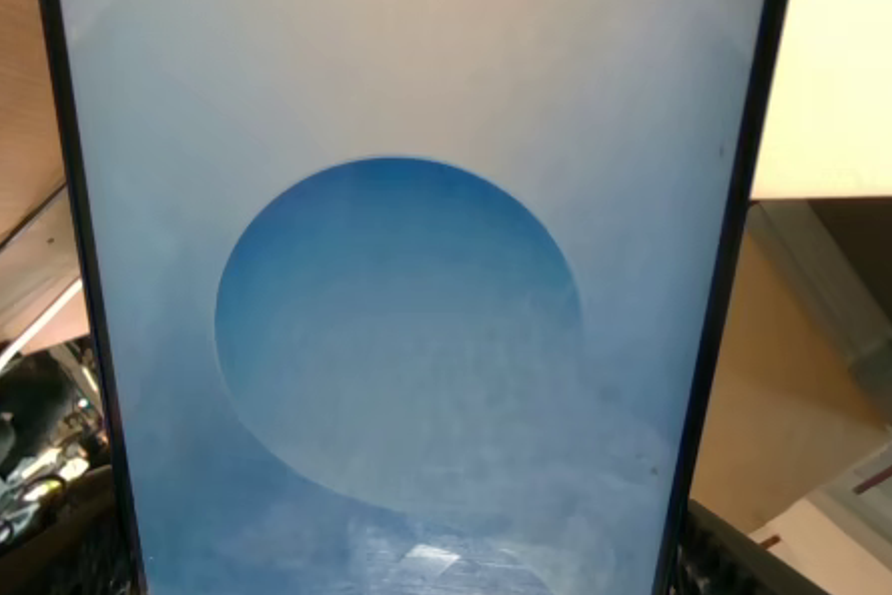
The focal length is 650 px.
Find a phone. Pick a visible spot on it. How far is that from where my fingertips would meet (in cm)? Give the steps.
Where the fingertips would meet: pixel (397, 531), depth ≈ 9.5 cm
Phone: pixel (399, 341), depth ≈ 7.4 cm
Ahead = object depth − fingertip depth = 7.4 − 9.5 = -2.1 cm
Right of the fingertips ≈ 0.0 cm
Down from the fingertips ≈ -2.9 cm
Total distance = √(ahead² + right² + down²) = √((-2.1)² + 0.0² + (-2.9)²) = 3.6 cm
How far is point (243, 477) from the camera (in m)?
0.080
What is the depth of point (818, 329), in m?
0.886
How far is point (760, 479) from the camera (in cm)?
91.1
